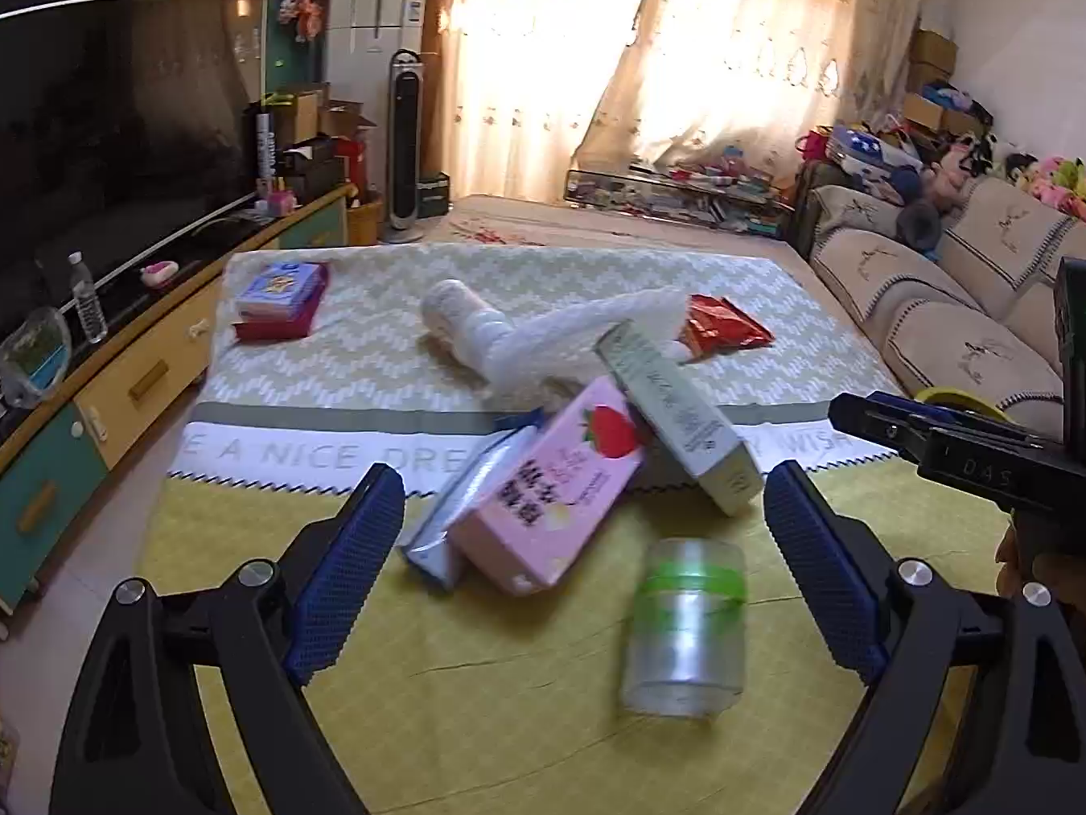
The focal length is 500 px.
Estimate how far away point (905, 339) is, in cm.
141.0
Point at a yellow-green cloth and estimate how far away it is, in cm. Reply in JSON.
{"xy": [501, 734], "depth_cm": 15.8}
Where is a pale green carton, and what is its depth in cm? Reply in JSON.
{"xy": [682, 421], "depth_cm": 25.1}
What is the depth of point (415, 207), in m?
2.474
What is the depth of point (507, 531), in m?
0.199
